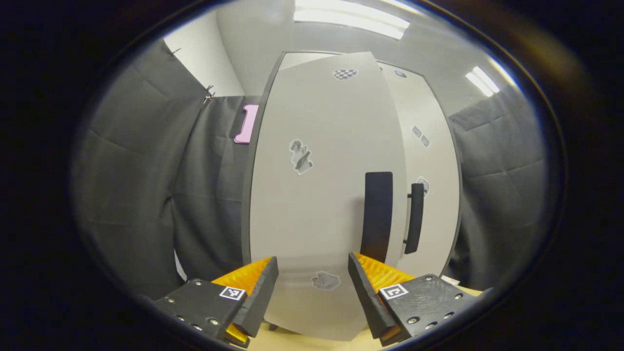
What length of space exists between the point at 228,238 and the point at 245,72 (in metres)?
2.622

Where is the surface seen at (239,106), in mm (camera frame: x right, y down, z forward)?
(-508, -578, 909)

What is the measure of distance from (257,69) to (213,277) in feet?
9.356

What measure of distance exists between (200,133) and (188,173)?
304 mm

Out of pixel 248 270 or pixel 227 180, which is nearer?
pixel 248 270

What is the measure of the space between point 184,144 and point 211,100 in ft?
1.518

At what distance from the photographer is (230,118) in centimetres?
86.2

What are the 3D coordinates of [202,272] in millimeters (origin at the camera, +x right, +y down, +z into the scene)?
(-667, 652, 599)

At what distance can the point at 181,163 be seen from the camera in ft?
2.300

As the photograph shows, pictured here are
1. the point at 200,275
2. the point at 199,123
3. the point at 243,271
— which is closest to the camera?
the point at 243,271

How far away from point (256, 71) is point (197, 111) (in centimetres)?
167.3

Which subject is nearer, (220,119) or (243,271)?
(243,271)

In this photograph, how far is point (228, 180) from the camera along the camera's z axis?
0.762 m

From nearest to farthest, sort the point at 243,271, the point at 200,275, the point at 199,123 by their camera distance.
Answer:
the point at 243,271, the point at 200,275, the point at 199,123

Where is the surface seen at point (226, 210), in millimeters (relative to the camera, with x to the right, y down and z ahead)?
(-450, 194, 722)

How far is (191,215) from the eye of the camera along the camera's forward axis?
65.1 cm

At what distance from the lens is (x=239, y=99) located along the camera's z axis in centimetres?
93.1

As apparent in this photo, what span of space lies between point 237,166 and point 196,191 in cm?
29.6

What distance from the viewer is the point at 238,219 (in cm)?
72.8

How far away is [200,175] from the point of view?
2.367ft

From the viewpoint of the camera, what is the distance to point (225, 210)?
2.367 feet

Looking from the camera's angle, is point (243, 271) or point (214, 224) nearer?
point (243, 271)

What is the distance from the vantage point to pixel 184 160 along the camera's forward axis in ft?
2.334
